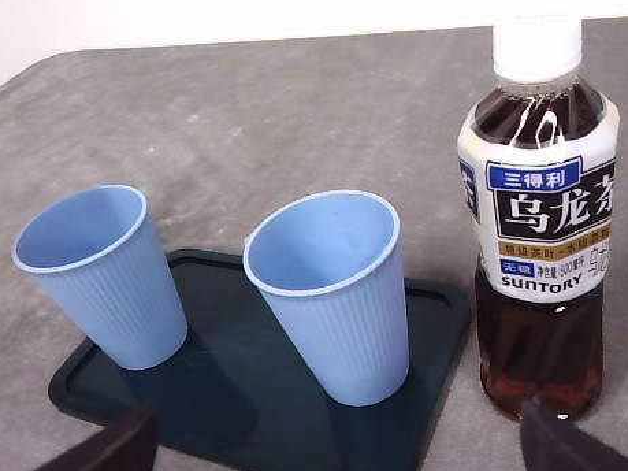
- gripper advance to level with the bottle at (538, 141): 11.9 centimeters
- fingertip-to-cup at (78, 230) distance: 34.3 centimeters
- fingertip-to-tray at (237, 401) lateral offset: left 6.4 centimeters
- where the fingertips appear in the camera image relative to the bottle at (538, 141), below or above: below
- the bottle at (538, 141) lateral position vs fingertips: right 7.1 centimeters
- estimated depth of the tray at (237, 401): 38.8 centimeters
